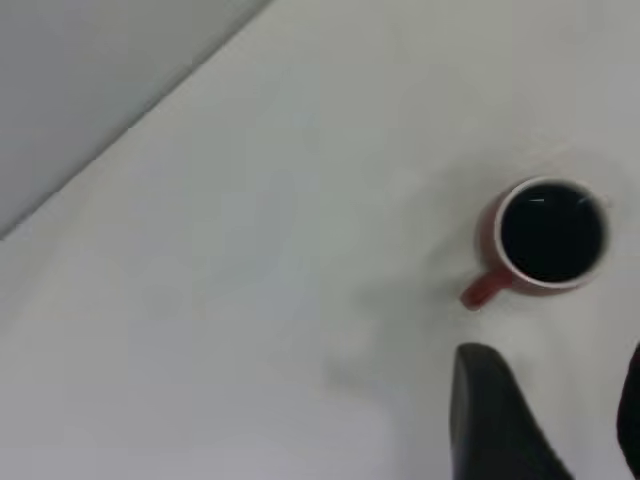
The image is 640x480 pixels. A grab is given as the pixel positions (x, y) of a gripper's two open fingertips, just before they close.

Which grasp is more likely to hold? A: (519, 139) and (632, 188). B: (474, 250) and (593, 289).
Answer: B

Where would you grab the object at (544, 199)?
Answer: [[475, 234], [592, 282]]

